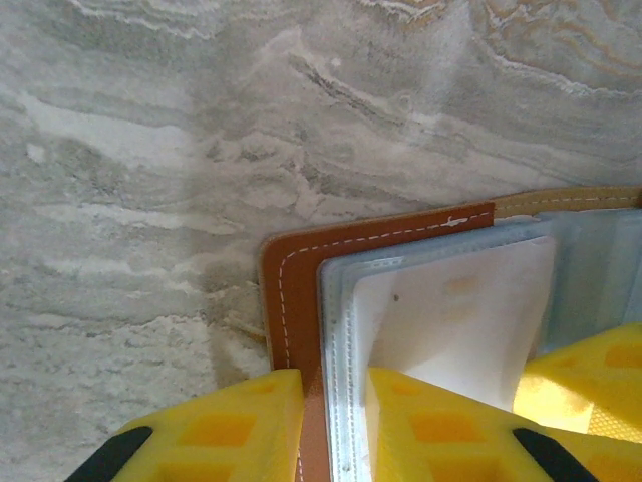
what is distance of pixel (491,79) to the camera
8.7 centimeters

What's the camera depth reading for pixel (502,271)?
9.5 centimeters

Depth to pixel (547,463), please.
5.3 centimeters

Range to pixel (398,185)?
8.8 centimeters

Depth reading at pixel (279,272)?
8.2 centimeters

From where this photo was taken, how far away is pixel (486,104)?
8.9 centimeters

